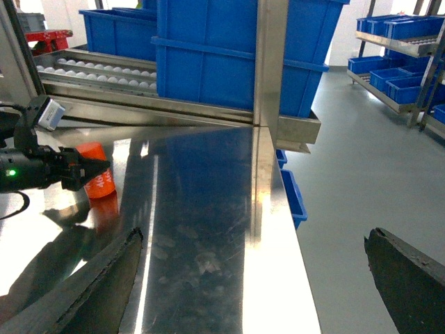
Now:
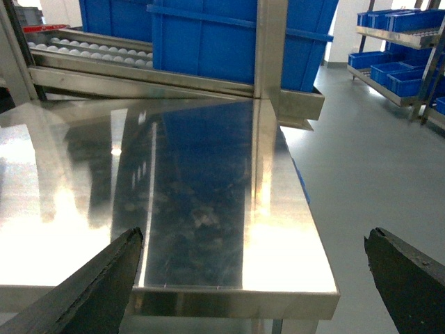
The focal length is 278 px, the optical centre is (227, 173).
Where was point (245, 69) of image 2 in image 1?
[245, 96]
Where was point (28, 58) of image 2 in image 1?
[39, 87]
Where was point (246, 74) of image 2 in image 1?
[246, 101]
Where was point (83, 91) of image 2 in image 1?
[90, 118]
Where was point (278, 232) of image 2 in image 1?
[273, 279]
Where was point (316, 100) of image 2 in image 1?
[313, 125]
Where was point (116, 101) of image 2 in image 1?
[121, 129]
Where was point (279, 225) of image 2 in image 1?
[273, 273]
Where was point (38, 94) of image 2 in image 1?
hidden
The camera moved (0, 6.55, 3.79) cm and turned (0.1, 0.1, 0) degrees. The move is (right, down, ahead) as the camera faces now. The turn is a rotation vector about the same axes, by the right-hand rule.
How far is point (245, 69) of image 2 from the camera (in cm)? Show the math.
Same point in image 1: (245, 96)
Lens distortion: small
Without the rotation = (245, 96) rotated by (-0.1, -0.1, 0) degrees = (245, 97)
Parallax in y = 97 - 69 = 28 px
Pixels from centre = 97 - 173 = -76 px
Depth = (focal length × move down - pixels from centre × move ahead) / parallax = (278 × 6.55 - (-76) × 3.79) / 28 = (1820.9 - (-288.04)) / 28 = 2108.94 / 28 = 75.3 cm
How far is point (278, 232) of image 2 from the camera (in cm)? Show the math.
Same point in image 1: (273, 279)
Lens distortion: small
Without the rotation = (273, 279) rotated by (-0.1, -0.1, 0) degrees = (273, 280)
Parallax in y = 280 - 232 = 48 px
Pixels from centre = 280 - 173 = 107 px
Depth = (focal length × move down - pixels from centre × move ahead) / parallax = (278 × 6.55 - 107 × 3.79) / 48 = (1820.9 - 405.53) / 48 = 1415.37 / 48 = 29.5 cm
